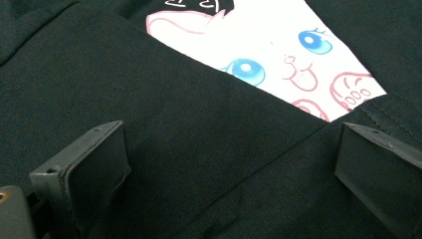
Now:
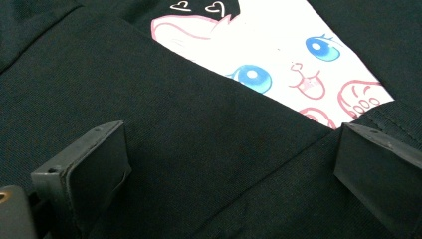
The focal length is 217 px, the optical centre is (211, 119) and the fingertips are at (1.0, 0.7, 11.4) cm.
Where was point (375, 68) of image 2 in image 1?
[366, 60]
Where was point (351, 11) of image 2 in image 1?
[343, 5]
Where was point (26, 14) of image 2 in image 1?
[22, 10]
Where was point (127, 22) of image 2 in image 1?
[123, 17]
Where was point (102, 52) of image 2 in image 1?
[98, 47]
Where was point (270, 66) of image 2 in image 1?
[263, 59]
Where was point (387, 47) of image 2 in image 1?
[378, 40]
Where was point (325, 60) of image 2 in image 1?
[318, 53]
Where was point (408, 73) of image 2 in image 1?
[398, 65]
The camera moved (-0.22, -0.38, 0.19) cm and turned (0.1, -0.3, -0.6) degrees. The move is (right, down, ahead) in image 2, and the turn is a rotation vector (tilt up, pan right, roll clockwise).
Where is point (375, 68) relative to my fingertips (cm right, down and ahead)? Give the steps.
In image 1: (366, 60)
Lens distortion: small
With the camera's turn undone = (366, 60) rotated by (-0.1, 0.3, 0.6) degrees = (368, 62)
Shift in x = 368 − 375 = -7 px, too small to triangulate
Depth by eye ≈ 12.2 cm
Right of the camera ≈ 9.4 cm
Down from the camera ≈ -2.9 cm
From the fingertips = (right, down, depth) − fingertips = (9.4, -2.9, 12.2) − (1.0, 0.7, 11.4) = (8.4, -3.6, 0.8) cm
Would the fingertips close on that exact spot? no
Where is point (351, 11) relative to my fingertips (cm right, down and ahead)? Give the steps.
In image 1: (343, 5)
Lens distortion: small
With the camera's turn undone = (343, 5) rotated by (-0.1, 0.3, 0.6) degrees = (346, 7)
Shift in x = 346 − 351 = -5 px, too small to triangulate
Depth by eye ≈ 14.5 cm
Right of the camera ≈ 9.5 cm
Down from the camera ≈ -7.3 cm
From the fingertips = (right, down, depth) − fingertips = (9.5, -7.3, 14.5) − (1.0, 0.7, 11.4) = (8.5, -8.0, 3.1) cm
Would the fingertips close on that exact spot? no
